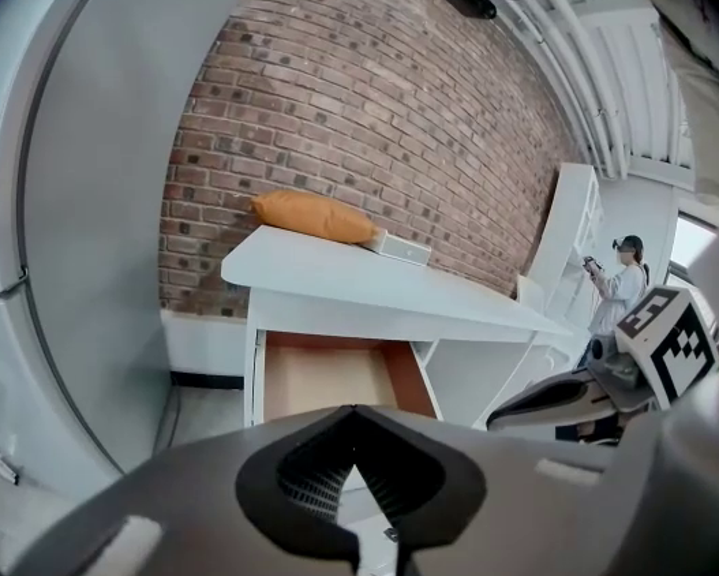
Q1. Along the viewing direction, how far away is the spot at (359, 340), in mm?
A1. 439 mm

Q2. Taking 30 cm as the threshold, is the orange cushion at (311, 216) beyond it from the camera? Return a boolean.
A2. True

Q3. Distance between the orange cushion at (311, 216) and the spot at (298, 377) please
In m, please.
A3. 0.43 m

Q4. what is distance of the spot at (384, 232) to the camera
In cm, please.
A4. 68 cm

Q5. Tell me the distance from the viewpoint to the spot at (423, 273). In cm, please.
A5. 59 cm

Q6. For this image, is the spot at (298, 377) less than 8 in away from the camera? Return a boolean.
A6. False

